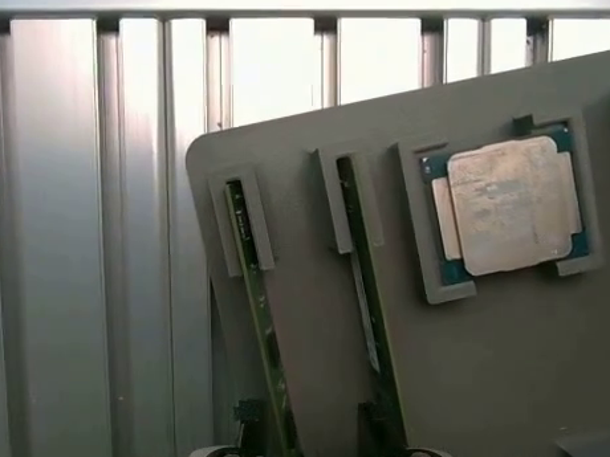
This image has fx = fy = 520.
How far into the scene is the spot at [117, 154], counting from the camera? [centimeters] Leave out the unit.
19.4

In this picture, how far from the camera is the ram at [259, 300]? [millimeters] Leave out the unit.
176

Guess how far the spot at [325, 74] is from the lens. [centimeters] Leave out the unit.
19.7

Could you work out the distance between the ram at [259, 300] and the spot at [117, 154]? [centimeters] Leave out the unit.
7.8

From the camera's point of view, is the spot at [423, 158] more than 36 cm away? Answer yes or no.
No

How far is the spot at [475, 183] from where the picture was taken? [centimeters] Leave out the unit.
18.0

